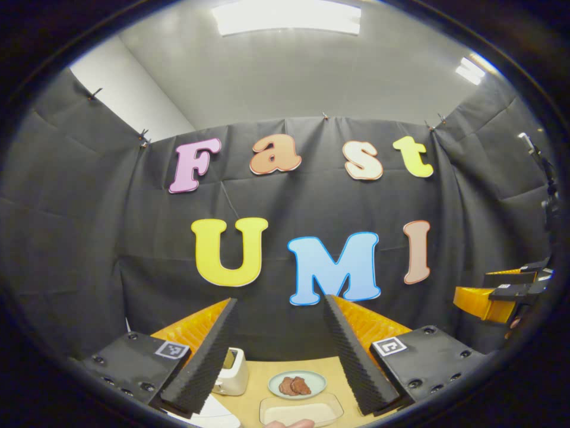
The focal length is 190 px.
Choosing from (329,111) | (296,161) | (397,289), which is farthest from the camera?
(329,111)

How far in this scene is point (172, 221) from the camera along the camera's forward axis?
80.8 cm

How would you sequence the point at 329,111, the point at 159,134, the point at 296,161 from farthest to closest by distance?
the point at 329,111 > the point at 159,134 > the point at 296,161

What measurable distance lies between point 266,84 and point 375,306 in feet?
7.872

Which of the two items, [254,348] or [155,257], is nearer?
[254,348]

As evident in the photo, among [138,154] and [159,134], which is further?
[159,134]

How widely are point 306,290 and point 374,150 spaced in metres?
0.785

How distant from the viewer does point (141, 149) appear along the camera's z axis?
96.7 cm

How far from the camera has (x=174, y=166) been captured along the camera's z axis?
0.909 metres

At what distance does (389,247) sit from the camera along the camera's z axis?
67.3cm

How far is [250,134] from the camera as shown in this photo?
938 millimetres

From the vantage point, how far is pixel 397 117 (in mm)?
1977

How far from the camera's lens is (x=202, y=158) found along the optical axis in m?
0.909

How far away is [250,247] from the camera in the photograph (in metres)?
0.744

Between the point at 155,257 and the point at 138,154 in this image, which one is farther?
the point at 138,154

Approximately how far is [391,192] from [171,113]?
247.2cm

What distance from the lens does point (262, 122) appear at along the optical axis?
957 mm

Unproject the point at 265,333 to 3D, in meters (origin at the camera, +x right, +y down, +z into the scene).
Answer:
(-0.079, 0.572, 0.651)

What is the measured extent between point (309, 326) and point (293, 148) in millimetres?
908

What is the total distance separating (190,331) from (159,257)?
33.99 inches

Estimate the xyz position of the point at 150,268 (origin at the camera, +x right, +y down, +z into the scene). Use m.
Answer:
(-0.659, 0.307, 0.724)

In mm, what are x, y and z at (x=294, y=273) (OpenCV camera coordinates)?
(38, 267, 713)

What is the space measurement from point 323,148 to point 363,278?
0.675 meters
